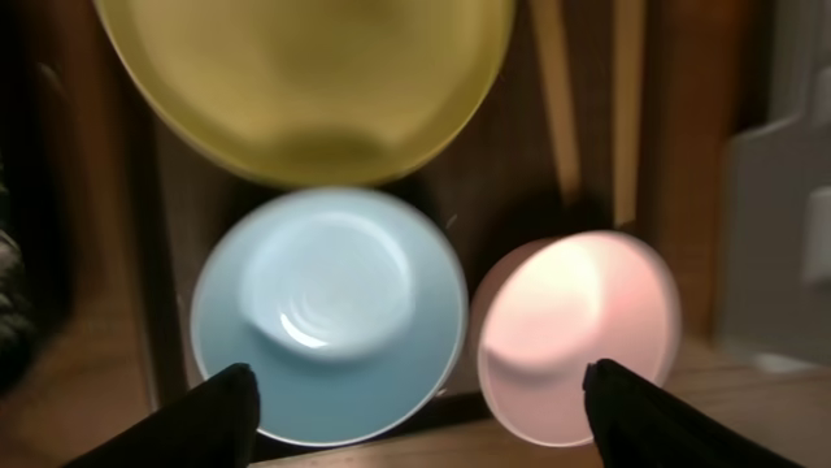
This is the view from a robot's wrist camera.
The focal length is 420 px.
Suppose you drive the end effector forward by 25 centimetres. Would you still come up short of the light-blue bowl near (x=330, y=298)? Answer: No.
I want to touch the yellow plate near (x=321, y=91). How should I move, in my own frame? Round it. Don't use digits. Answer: Left by five centimetres / up by four centimetres / forward by fifteen centimetres.
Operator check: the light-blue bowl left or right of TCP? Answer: Left.
